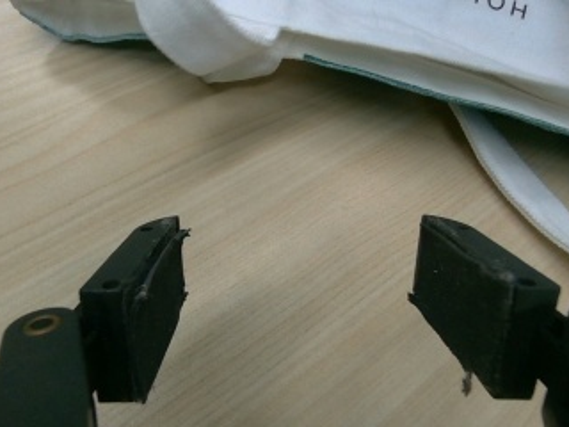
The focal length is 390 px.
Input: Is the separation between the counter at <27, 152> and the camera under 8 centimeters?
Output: No.
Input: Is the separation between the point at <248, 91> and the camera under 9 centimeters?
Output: No.
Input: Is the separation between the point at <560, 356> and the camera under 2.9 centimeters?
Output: No.
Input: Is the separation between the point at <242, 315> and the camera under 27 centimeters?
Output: Yes.
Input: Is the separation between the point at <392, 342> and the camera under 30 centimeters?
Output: Yes.
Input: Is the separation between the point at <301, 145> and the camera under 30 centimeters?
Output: Yes.
